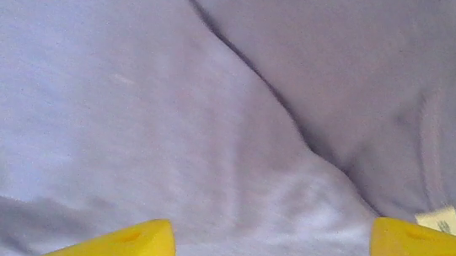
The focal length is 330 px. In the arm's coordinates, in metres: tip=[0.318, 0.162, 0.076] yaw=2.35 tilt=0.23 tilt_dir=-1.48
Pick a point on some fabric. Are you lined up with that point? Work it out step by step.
Fabric: pixel (205, 84)
Going straight down, the gripper lands at: (294, 145)
Gap right in the picture ≈ -0.040 m
Gap up in the picture ≈ 0.027 m
Picture right, in the arm's axes = (cos(yaw), sin(yaw)) = (cos(2.35), sin(2.35)) = (-0.703, 0.711)
Picture up, in the arm's axes = (-sin(yaw), cos(yaw)) = (-0.711, -0.703)
Move = gap right * picture right + gap up * picture up = -0.040 * (-0.703, 0.711) + 0.027 * (-0.711, -0.703) = (0.009, -0.047) m
New position = tip + move = (0.318, 0.162) + (0.009, -0.047) = (0.327, 0.115) m
Distance to move = sqrt(0.009^2 + (-0.047)^2) = 0.048 m
Lined up (within 0.02 m)? 0.048 >= 0.02, so no
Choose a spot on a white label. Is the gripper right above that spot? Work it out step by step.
White label: pixel (442, 220)
Going straight down, the gripper lands at: (294, 145)
Gap right in the picture ≈ 0.069 m
Gap up in the picture ≈ -0.034 m
Picture right, in the arm's axes = (cos(yaw), sin(yaw)) = (cos(2.35), sin(2.35)) = (-0.703, 0.711)
Picture up, in the arm's axes = (-sin(yaw), cos(yaw)) = (-0.711, -0.703)
Move = gap right * picture right + gap up * picture up = 0.069 * (-0.703, 0.711) + (-0.034) * (-0.711, -0.703) = (-0.024, 0.073) m
New position = tip + move = (0.318, 0.162) + (-0.024, 0.073) = (0.294, 0.235) m
Distance to move = sqrt((-0.024)^2 + 0.073^2) = 0.077 m
Lined up (within 0.02 m)? 0.077 >= 0.02, so no
